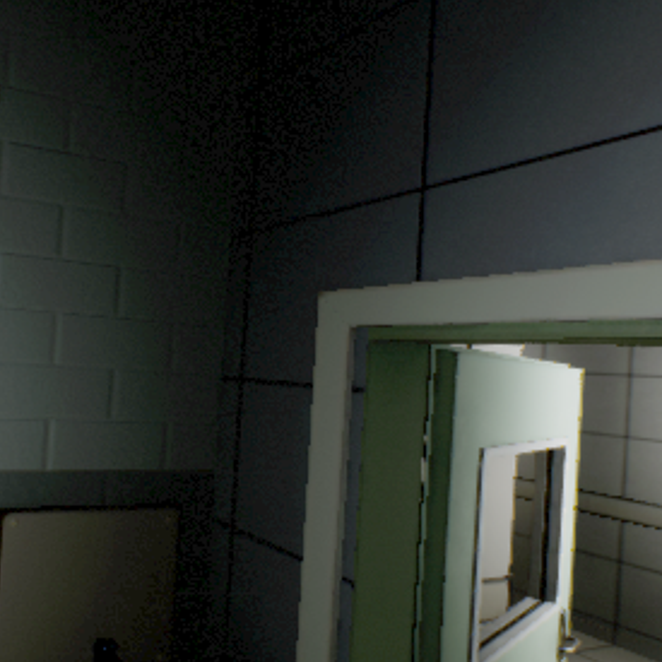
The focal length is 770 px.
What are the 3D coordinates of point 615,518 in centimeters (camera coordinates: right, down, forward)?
(215, 149, 645)

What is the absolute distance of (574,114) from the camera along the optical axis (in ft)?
5.16

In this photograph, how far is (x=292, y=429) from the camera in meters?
2.25

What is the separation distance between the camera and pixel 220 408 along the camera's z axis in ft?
8.61

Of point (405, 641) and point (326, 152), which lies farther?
point (326, 152)

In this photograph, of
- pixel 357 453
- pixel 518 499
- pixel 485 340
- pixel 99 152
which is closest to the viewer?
pixel 485 340

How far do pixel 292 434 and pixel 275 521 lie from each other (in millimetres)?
272

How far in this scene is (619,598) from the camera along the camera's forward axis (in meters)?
6.40

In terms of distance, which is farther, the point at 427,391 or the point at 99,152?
the point at 99,152

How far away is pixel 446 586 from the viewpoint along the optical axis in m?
2.16

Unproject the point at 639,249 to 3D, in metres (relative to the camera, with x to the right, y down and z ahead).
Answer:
(0.52, -0.14, 1.44)

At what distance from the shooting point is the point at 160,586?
246cm

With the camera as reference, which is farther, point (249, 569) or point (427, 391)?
point (249, 569)

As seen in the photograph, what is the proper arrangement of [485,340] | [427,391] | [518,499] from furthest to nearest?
[518,499] → [427,391] → [485,340]

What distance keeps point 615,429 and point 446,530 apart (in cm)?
482

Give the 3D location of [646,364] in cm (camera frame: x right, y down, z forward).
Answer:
(236, 28, 642)

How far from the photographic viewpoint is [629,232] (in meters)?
1.46

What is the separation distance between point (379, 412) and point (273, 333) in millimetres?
510

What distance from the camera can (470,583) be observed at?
2325 mm

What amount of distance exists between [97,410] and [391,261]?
1063 millimetres

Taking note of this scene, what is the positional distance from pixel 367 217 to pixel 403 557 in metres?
0.89

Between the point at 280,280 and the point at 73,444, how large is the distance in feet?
2.71

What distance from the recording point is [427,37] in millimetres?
1929
